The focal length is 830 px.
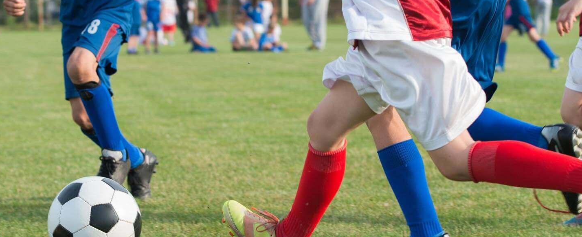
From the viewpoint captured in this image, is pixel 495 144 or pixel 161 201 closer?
pixel 495 144

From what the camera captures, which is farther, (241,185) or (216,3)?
(216,3)

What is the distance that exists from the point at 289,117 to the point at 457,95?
5.32 m

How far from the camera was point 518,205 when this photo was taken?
4.16m

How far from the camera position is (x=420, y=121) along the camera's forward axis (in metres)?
2.49

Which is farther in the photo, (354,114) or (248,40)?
(248,40)

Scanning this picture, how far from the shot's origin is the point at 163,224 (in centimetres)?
386

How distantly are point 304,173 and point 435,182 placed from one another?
2.00m

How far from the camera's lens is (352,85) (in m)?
2.66

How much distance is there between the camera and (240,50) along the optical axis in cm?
2010

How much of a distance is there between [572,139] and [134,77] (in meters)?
10.1

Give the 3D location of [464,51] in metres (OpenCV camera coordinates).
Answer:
(0.70, -0.27, 3.40)

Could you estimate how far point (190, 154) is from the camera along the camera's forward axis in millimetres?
5884

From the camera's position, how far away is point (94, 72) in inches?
167

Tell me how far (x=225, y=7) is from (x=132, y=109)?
4281 centimetres

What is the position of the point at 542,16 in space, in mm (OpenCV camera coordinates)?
(7666, -3134, 25866)

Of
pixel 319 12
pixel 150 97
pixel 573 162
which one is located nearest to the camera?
pixel 573 162

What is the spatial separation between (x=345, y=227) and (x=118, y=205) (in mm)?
1046

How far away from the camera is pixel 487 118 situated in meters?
3.46

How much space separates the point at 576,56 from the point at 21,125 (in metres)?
5.21

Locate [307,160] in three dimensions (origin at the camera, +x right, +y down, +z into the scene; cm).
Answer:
(6, 15, 294)

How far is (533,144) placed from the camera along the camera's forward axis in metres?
3.22

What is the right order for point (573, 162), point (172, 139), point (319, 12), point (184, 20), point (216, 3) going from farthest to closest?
point (216, 3) → point (184, 20) → point (319, 12) → point (172, 139) → point (573, 162)
